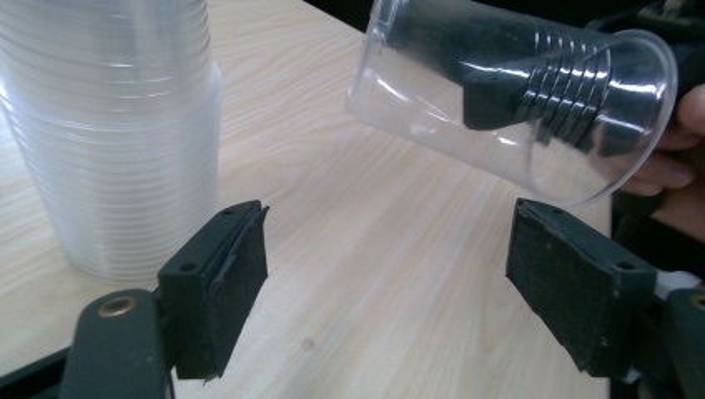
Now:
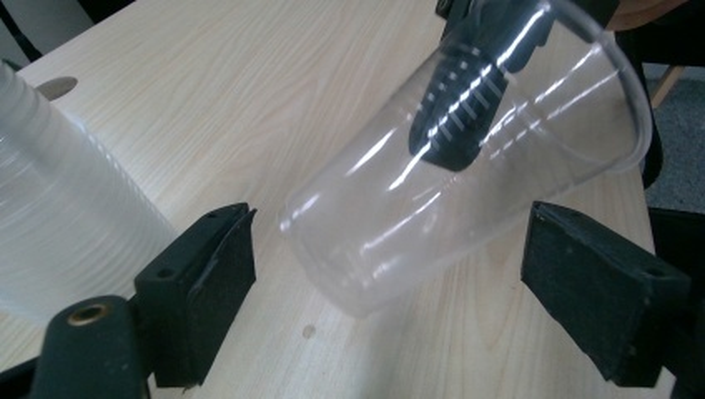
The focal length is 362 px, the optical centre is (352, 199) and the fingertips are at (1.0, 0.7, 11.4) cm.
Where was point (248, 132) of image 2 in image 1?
[296, 135]
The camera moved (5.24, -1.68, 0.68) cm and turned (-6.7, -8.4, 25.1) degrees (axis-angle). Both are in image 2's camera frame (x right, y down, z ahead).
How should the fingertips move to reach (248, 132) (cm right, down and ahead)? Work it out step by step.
Same point in image 1: (296, 135)
Lens distortion: small
Corrected for the turn = (296, 135) rotated by (6.7, 8.4, -25.1) degrees = (316, 112)
Parallax in x = 316 − 248 = 68 px
Pixels from centre = 316 − 352 = -36 px
Depth = (focal length × move right − pixels from centre × move ahead) ÷ parallax = (362 × 5.24 − (-36) × 0.68) ÷ 68 = (1896.88 − (-24.48)) ÷ 68 = 1921.36 ÷ 68 = 28.3 cm
Right of the camera = (x − centre x) × depth ÷ focal length = (248 − 352) × 28.3 ÷ 362 = -8.1 cm
Down from the camera = (y − centre y) × depth ÷ focal length = (132 − 199) × 28.3 ÷ 362 = -5.2 cm
From the fingertips = (right, down, depth) − fingertips = (-8.1, -5.2, 28.3) − (1.0, 0.7, 11.4) = (-9.1, -5.9, 16.9) cm
Between the fingers? no
